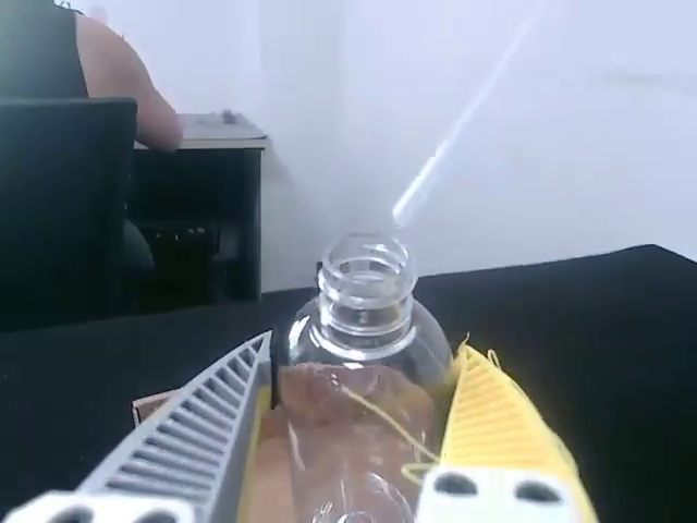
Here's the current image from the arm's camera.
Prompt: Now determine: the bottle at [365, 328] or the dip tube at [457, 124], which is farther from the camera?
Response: The dip tube

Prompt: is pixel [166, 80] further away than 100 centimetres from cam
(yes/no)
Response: Yes

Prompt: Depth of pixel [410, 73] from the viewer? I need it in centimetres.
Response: 123.8 centimetres

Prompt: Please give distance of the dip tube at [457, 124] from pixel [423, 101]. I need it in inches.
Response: 5.5 inches

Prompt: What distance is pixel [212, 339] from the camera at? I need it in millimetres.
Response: 439 millimetres

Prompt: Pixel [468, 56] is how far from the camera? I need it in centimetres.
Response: 106.0 centimetres

